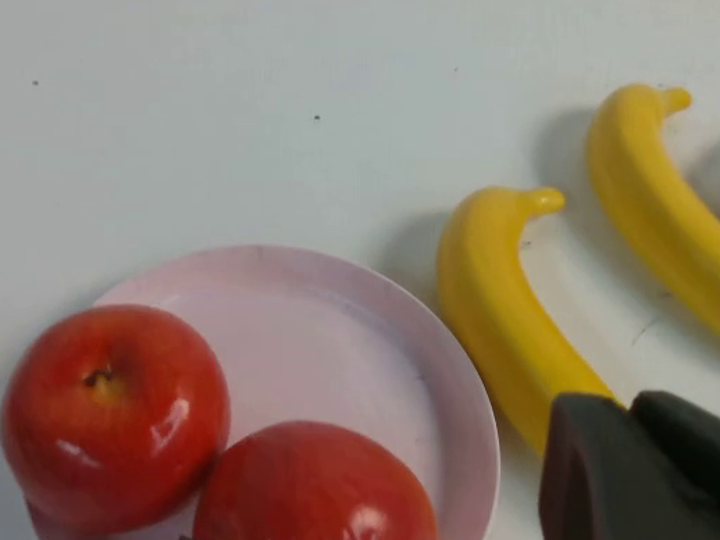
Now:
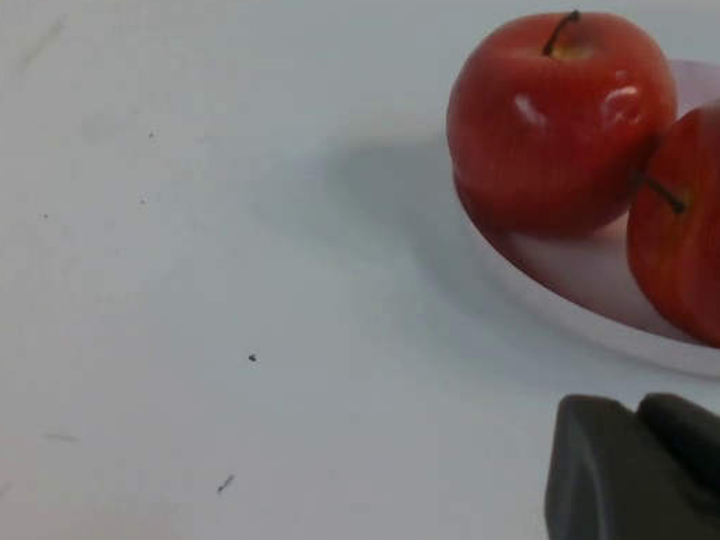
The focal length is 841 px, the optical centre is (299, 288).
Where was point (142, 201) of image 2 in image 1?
out of view
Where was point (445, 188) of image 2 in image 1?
hidden
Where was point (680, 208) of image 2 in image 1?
out of view
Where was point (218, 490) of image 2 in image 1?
out of view
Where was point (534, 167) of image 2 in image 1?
[96, 502]
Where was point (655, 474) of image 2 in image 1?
on the gripper
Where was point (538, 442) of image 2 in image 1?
out of view
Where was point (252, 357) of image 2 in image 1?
out of view
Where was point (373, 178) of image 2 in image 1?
out of view
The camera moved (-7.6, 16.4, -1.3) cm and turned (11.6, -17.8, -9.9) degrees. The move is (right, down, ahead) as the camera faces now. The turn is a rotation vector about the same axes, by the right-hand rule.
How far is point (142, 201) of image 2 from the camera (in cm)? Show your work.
Match in image 1: out of view, so can't triangulate
Depth by eye ≈ 36.6 cm
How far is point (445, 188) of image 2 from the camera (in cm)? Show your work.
Match in image 1: hidden, so can't triangulate
Depth by eye ≈ 36.3 cm
